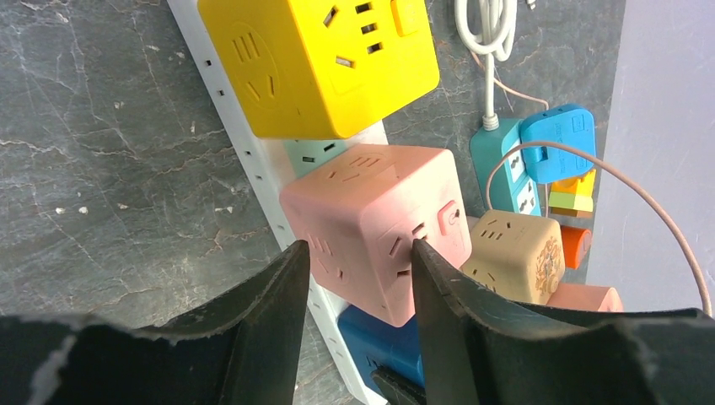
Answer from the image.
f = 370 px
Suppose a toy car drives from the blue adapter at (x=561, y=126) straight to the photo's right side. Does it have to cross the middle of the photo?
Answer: No.
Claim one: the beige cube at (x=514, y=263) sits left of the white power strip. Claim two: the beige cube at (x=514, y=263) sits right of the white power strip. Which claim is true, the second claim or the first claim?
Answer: The second claim.
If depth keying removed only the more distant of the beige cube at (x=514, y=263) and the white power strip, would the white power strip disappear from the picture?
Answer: No.
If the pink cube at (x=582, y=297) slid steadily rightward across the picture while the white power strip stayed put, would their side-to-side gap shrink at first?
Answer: No.
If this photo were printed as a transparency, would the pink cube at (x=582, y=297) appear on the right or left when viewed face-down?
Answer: Left.
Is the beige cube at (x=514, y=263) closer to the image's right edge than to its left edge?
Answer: Yes.
